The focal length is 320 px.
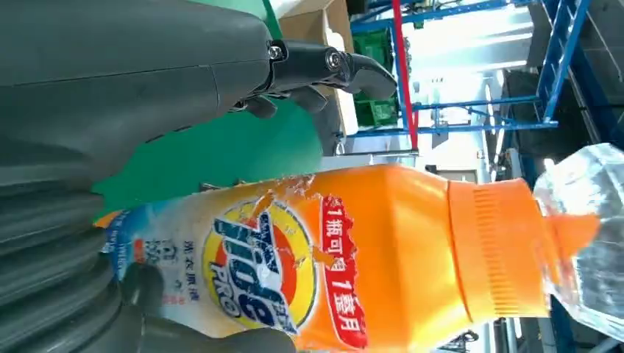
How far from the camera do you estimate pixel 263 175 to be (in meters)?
0.644

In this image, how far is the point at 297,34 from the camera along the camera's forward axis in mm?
706

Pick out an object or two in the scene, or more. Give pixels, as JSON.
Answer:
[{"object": "bottle", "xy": [383, 250]}]
